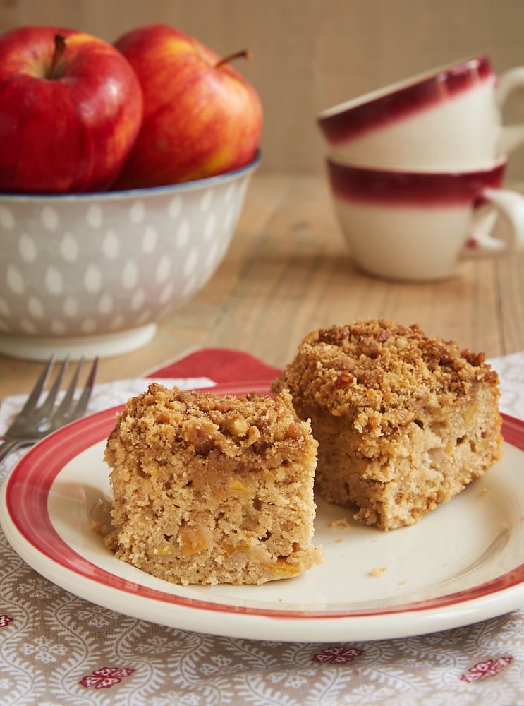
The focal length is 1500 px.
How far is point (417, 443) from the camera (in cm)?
51.0
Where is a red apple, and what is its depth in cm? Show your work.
Location: (187, 110)
Edges: (163, 25), (206, 175)
Span in pixels = sqrt((206 - 163)^2 + (175 - 25)^2) = 156 px
True span ≈ 6.9 cm
Distance = focal length * true span / span in pixels = 1500 * 6.9 / 156 = 66.3 cm
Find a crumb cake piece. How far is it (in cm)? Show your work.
Location: (393, 416)
Edges: (298, 349), (478, 476)
Span in pixels = sqrt((478 - 298)^2 + (476 - 349)^2) = 220 px
True span ≈ 7.6 cm
Distance = focal length * true span / span in pixels = 1500 * 7.6 / 220 = 51.8 cm
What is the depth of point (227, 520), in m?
0.471
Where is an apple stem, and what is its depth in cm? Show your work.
Location: (56, 54)
Edges: (51, 80), (61, 35)
Span in pixels = sqrt((61 - 51)^2 + (80 - 35)^2) = 46 px
True span ≈ 1.9 cm
Distance = focal length * true span / span in pixels = 1500 * 1.9 / 46 = 62.0 cm
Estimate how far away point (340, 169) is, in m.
0.764
